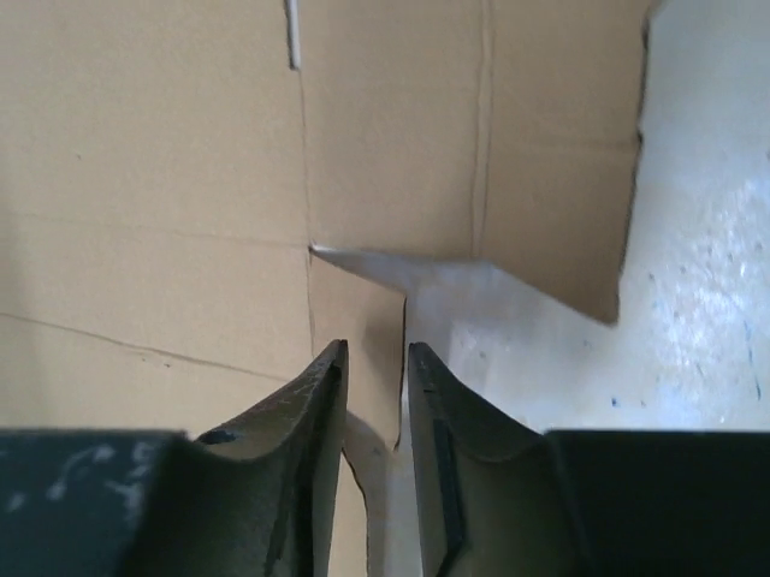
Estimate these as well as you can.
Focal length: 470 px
Query: From the fingertips, how far forward (along the gripper axis) is the box @ column 157, row 156? In m, please.
Result: 0.086
Query: How far laterally do the gripper fingers have to travel to be aligned with the box @ column 157, row 156? In m, please. Use signs: + is right.
Result: -0.089
